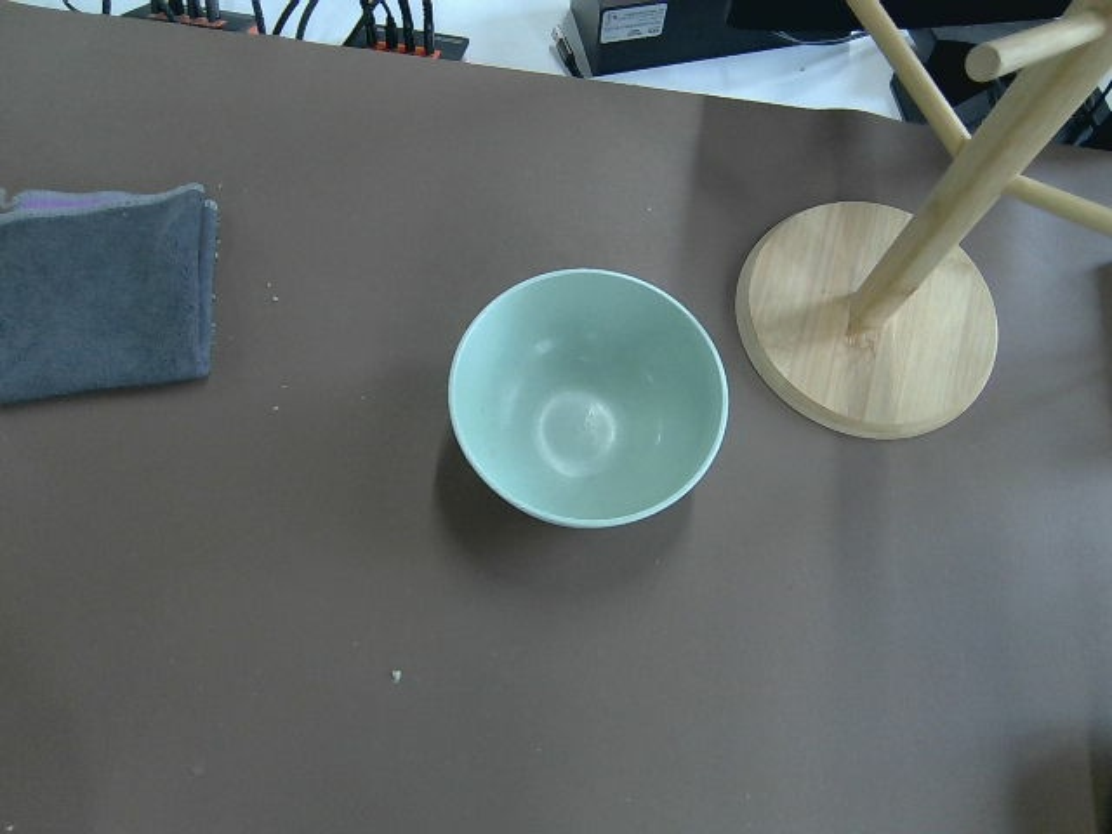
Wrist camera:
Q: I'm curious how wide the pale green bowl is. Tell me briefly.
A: My estimate is 13.2 centimetres.
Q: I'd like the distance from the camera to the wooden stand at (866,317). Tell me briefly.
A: Maybe 44.4 centimetres.
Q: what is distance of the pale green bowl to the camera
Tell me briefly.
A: The depth is 43.1 centimetres.
